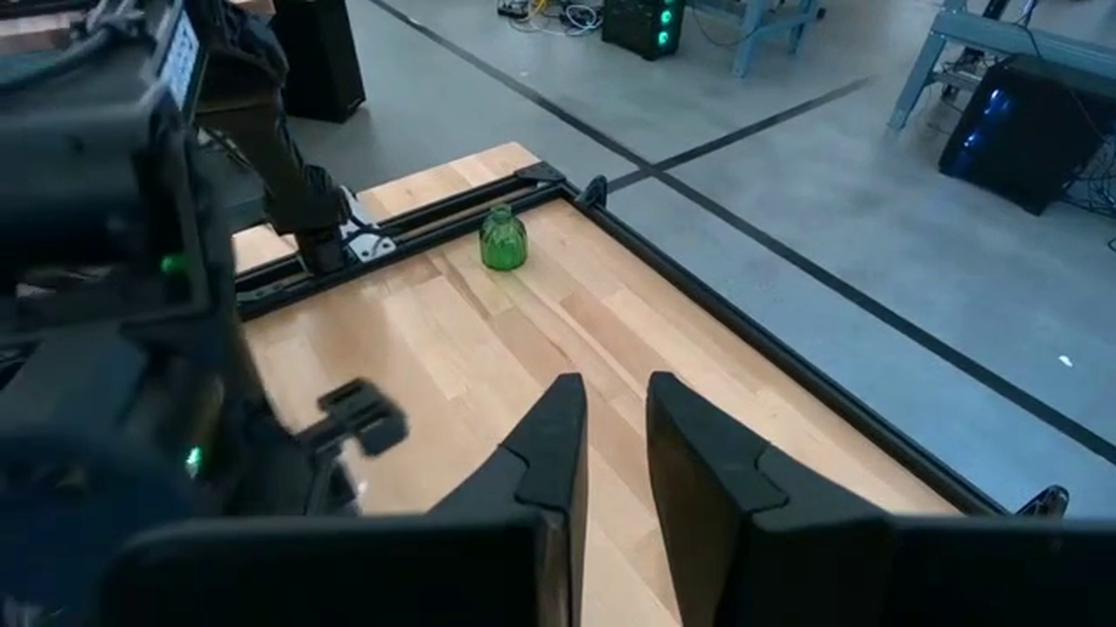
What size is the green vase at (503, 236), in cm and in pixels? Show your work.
Real span ≈ 8.4 cm
Opposite edges: (503, 206), (503, 269)
Span in pixels = 269 - 206 = 63 px
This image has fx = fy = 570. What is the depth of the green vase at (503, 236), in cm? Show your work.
Depth = focal length · real span / span in pixels = 570 · 8.4 / 63 = 76.0 cm
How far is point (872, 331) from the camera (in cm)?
189.3
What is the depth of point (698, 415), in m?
0.09
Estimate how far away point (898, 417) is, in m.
1.64
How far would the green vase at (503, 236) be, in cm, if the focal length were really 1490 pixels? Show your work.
Depth = focal length · real span / span in pixels = 1490 · 8.4 / 63 = 198.7 cm
